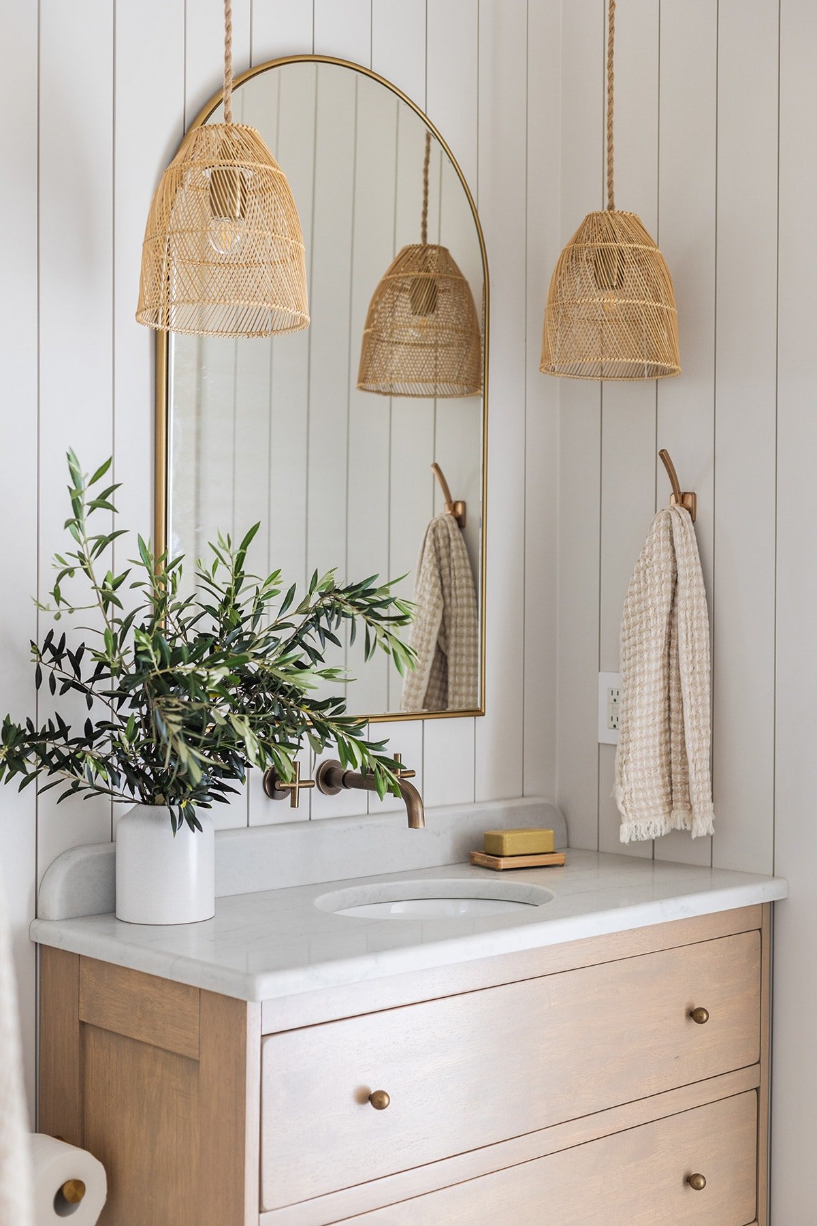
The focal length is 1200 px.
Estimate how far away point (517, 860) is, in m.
1.95
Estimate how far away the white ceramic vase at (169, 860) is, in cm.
148.8
